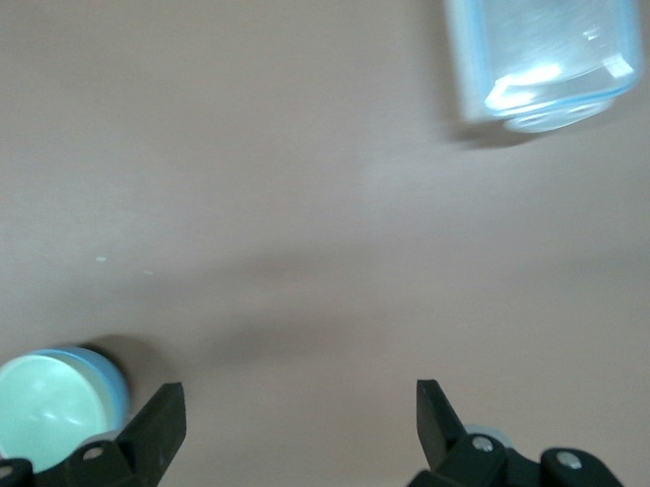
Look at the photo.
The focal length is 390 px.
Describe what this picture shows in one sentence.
Two black gripper fingers reach in over a plain greyish-beige surface, with a clear blue-tinted plastic container at the top right and a round pale green and blue cup or bowl at the lower left.

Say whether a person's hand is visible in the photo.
No, none is visible.

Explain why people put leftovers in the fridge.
The cold slows the growth of bacteria, so the food stays safe to eat for longer.

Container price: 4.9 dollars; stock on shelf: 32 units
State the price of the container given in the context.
The container costs 4.9 dollars.

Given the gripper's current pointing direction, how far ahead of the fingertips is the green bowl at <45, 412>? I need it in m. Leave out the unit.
0.252

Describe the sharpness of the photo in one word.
Soft

